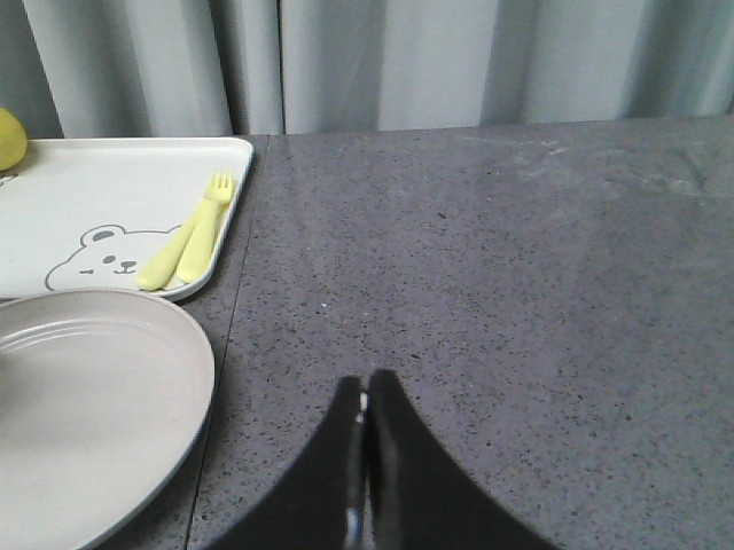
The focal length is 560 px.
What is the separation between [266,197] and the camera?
0.54 m

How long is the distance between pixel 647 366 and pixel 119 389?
32.6 centimetres

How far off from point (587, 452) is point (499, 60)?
46.6 centimetres

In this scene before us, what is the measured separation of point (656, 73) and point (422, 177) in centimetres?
34.2

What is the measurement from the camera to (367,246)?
467mm

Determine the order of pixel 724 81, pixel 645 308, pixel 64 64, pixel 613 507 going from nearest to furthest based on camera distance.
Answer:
pixel 613 507
pixel 645 308
pixel 64 64
pixel 724 81

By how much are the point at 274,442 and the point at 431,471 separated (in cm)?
25.6

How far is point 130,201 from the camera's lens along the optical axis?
1.731ft

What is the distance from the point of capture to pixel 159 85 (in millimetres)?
634

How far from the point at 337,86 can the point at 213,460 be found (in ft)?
1.53

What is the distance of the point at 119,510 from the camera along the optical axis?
0.28 m

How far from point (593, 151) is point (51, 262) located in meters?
0.53

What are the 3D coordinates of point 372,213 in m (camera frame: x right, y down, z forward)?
(0.008, -0.043, 0.509)

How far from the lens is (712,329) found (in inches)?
15.00

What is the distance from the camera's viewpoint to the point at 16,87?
25.25 inches

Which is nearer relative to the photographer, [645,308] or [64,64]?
[645,308]

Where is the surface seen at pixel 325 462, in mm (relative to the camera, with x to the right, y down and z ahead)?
(-5, 28, 80)

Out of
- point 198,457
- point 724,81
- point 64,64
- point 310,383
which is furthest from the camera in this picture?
point 724,81

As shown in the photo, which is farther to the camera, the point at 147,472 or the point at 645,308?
the point at 645,308

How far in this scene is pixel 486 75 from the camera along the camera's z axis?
63.9 centimetres

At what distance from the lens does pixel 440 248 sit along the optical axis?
464 mm

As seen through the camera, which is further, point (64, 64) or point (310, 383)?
point (64, 64)

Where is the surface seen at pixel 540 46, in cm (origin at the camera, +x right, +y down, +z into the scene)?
(20.1, -24.4, 64.5)
